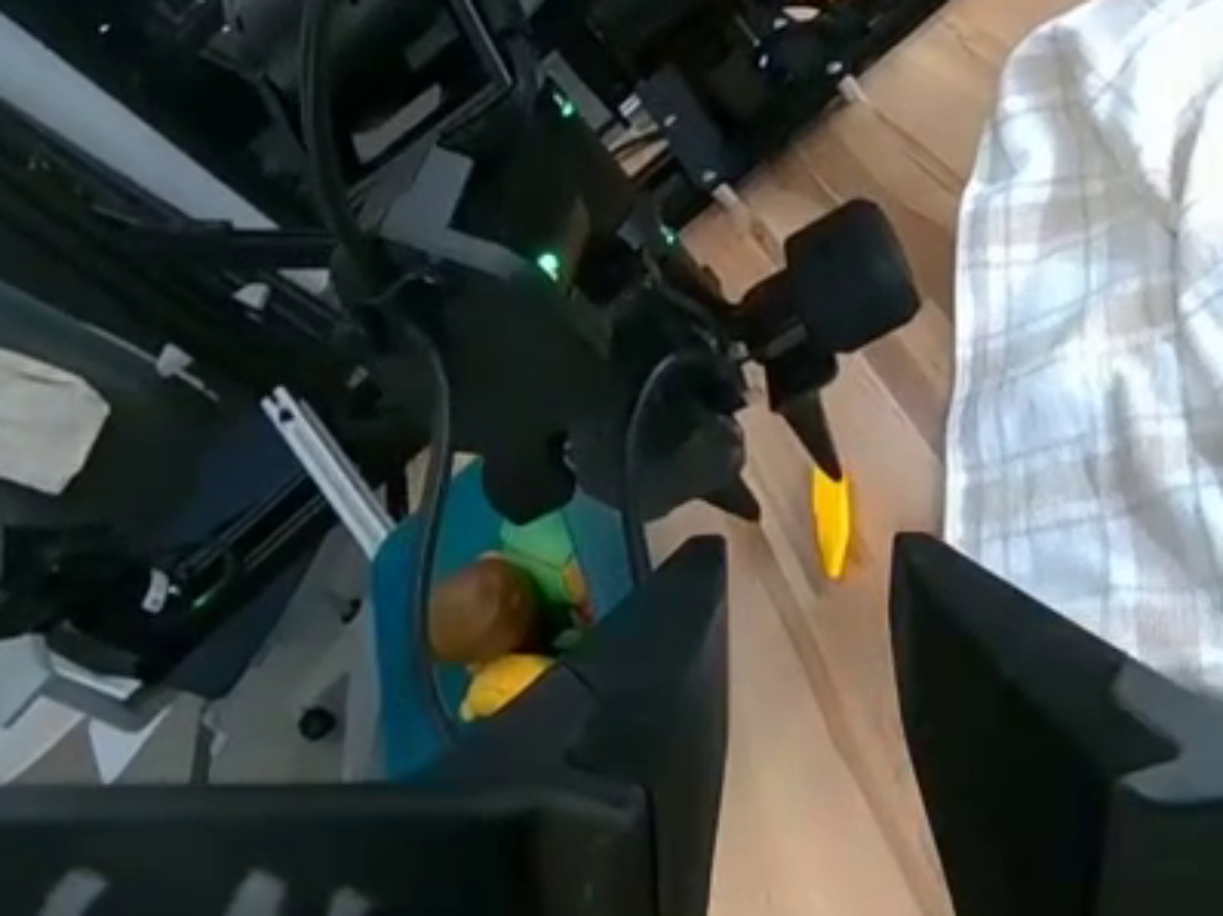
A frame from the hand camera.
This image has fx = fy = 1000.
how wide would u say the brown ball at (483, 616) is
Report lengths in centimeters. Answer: 5.2 centimeters
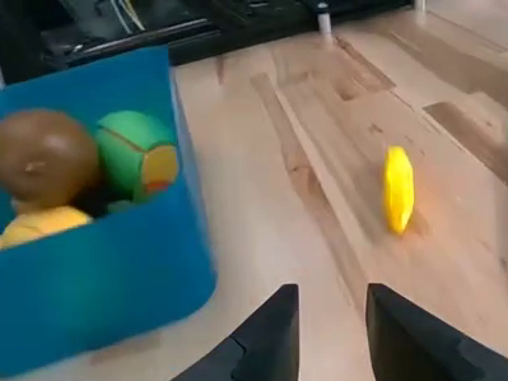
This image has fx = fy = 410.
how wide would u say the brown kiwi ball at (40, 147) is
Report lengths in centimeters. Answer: 4.6 centimeters
